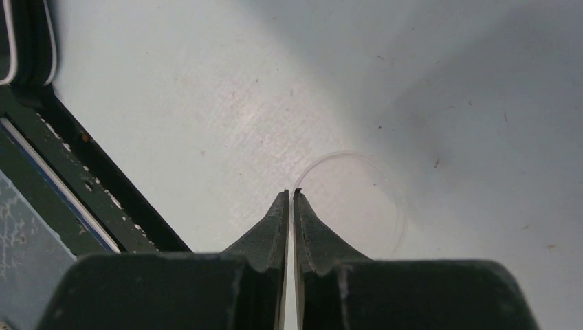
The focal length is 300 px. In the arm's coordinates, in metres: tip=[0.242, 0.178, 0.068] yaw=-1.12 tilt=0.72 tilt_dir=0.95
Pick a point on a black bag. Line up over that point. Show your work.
Black bag: at (27, 36)
Where the gripper would land: (324, 168)
Error right in the image ~ -0.250 m
Error up in the image ~ 0.091 m
Image right, in the arm's axes = (cos(yaw), sin(yaw)) = (cos(-1.12), sin(-1.12)) = (0.436, -0.900)
Image up, in the arm's axes = (-sin(yaw), cos(yaw)) = (0.900, 0.436)
Move = error right * image right + error up * image up = -0.250 * (0.436, -0.900) + 0.091 * (0.900, 0.436) = (-0.027, 0.265) m
New position = tip + move = (0.242, 0.178) + (-0.027, 0.265) = (0.215, 0.443) m
Length of the move = sqrt((-0.027)**2 + 0.265**2) = 0.266 m
Lined up already (within 0.02 m)? 0.266 >= 0.02, so no
